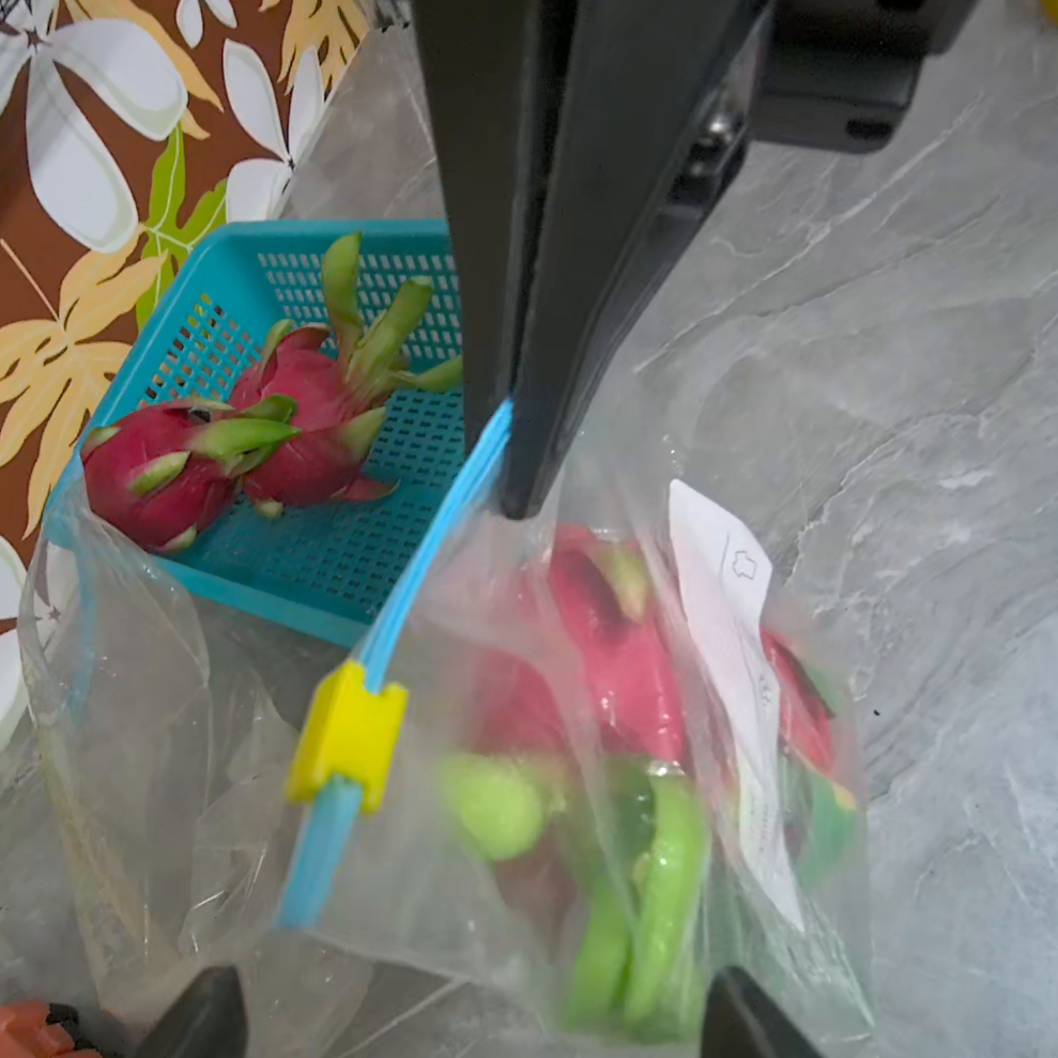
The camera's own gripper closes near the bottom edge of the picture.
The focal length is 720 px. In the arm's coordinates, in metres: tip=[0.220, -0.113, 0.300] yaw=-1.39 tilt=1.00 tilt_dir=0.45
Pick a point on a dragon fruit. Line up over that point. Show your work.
Dragon fruit: pixel (167, 460)
Going straight down, the gripper lands at: (706, 1007)
Error right in the image ≈ -0.253 m
Error up in the image ≈ 0.269 m
Image right, in the arm's axes = (cos(yaw), sin(yaw)) = (cos(-1.39), sin(-1.39)) = (0.180, -0.984)
Image up, in the arm's axes = (-sin(yaw), cos(yaw)) = (0.984, 0.180)
Move = error right × image right + error up × image up = -0.253 × (0.180, -0.984) + 0.269 × (0.984, 0.180) = (0.219, 0.297) m
Goal = tip + move = (0.220, -0.113) + (0.219, 0.297) = (0.439, 0.184) m
Distance to move = √(0.219² + 0.297²) = 0.369 m
Already lined up (within 0.02 m)? 0.369 ≥ 0.02, so no
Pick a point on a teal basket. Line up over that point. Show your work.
Teal basket: pixel (310, 567)
Going straight down, the gripper lands at: (706, 1007)
Error right in the image ≈ -0.236 m
Error up in the image ≈ 0.266 m
Image right, in the arm's axes = (cos(yaw), sin(yaw)) = (cos(-1.39), sin(-1.39)) = (0.180, -0.984)
Image up, in the arm's axes = (-sin(yaw), cos(yaw)) = (0.984, 0.180)
Move = error right × image right + error up × image up = -0.236 × (0.180, -0.984) + 0.266 × (0.984, 0.180) = (0.219, 0.280) m
Goal = tip + move = (0.220, -0.113) + (0.219, 0.280) = (0.439, 0.167) m
Distance to move = √(0.219² + 0.280²) = 0.355 m
Already lined up (within 0.02 m)? 0.355 ≥ 0.02, so no
